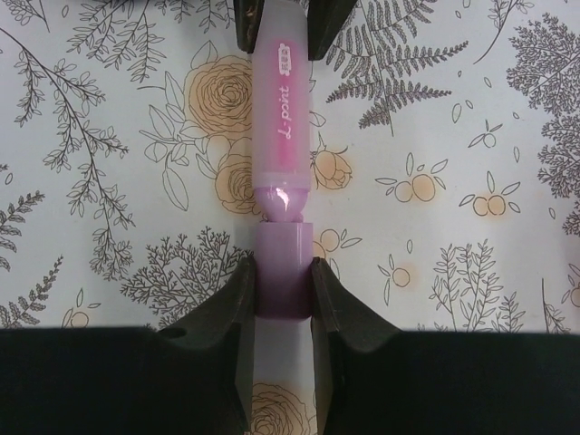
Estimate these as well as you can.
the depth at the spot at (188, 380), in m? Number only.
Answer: 0.051
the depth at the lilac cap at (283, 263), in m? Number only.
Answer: 0.137
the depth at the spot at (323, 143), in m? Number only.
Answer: 0.164
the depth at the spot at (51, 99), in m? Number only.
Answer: 0.155
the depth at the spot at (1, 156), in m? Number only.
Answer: 0.151
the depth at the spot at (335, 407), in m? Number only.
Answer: 0.071
